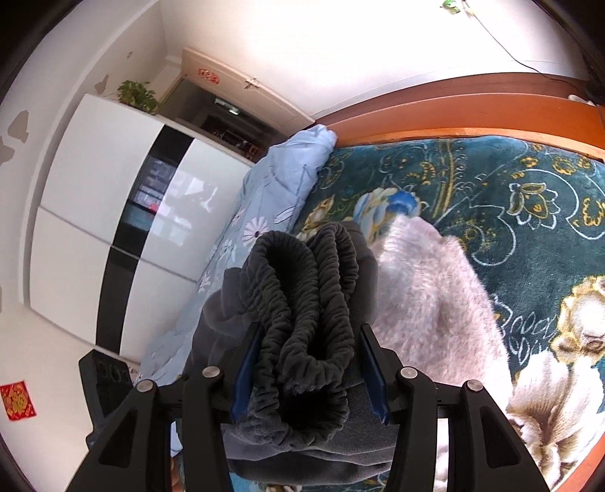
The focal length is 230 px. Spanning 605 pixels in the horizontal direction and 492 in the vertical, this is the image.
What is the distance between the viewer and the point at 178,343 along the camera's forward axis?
4.135 ft

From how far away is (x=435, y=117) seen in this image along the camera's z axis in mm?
393

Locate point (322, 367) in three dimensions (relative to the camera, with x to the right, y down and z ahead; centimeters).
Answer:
(0.7, 4.4, 9.5)

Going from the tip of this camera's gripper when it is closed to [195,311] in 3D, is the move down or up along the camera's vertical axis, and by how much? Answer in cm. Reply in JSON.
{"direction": "down", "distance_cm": 22.0}

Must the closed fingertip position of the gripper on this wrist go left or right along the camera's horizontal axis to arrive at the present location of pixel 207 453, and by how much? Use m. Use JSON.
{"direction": "left", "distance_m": 0.026}

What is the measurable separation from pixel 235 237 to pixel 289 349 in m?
0.862

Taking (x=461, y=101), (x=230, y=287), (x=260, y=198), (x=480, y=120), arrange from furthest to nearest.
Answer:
(x=260, y=198), (x=461, y=101), (x=480, y=120), (x=230, y=287)

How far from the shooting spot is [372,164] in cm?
51.7

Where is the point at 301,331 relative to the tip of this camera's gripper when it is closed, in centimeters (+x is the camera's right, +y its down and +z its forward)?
(-0.4, -0.7, -2.6)

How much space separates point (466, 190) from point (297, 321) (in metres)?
0.342

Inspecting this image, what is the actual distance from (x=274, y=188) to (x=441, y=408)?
767 mm

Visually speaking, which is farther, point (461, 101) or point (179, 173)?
point (179, 173)

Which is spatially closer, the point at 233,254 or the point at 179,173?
the point at 233,254

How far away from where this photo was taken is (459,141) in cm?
32.3

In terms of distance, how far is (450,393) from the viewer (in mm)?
66

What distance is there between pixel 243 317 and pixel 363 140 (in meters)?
0.649

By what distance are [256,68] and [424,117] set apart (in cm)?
205.2

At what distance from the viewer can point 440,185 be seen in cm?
33.7

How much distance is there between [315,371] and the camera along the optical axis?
93mm

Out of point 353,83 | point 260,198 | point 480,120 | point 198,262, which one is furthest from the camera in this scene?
point 198,262

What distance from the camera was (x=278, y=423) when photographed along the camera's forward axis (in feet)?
0.307

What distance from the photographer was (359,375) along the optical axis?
0.342 ft

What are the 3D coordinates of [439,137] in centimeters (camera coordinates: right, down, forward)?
(27.3, -26.3, 36.7)

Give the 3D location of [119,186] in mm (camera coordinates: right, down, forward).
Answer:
(-1518, -646, 1357)

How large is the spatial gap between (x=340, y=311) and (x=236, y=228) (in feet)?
3.040

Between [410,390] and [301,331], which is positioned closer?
[410,390]

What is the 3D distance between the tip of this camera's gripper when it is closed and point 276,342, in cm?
2.9
